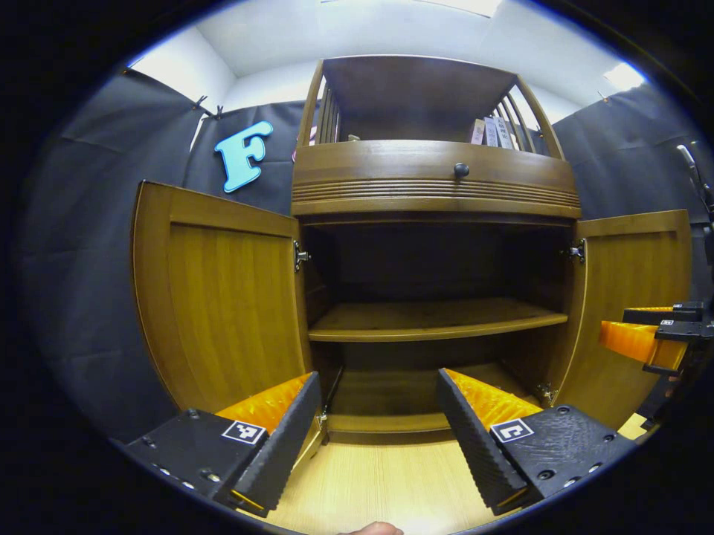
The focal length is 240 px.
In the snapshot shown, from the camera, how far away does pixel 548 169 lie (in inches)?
11.65

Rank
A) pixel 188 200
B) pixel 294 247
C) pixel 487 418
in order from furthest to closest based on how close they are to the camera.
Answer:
pixel 294 247 > pixel 188 200 > pixel 487 418

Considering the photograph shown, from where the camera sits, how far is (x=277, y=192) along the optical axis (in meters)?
0.77

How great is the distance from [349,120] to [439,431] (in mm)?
1084

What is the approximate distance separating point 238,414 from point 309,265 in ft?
1.16

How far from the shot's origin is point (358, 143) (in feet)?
1.13

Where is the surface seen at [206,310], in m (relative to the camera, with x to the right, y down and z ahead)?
(-0.137, 0.043, 0.181)

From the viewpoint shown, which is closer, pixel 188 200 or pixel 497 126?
pixel 188 200

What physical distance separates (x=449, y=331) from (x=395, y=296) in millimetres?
364

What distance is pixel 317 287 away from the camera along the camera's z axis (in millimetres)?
478

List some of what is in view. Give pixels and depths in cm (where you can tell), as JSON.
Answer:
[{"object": "pale wood floor", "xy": [387, 487]}, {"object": "shoe cabinet", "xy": [435, 186], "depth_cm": 33.0}, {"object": "small dark knob", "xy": [460, 170], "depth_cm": 31.5}]

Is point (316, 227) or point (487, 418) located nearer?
point (487, 418)

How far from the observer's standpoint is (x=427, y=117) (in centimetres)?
66.0

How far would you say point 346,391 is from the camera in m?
0.58

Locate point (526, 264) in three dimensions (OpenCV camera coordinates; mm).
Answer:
(437, -11, 502)

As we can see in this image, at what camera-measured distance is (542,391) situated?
13.61 inches

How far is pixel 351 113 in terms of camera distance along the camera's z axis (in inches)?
26.20

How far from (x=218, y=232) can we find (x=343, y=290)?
0.54m
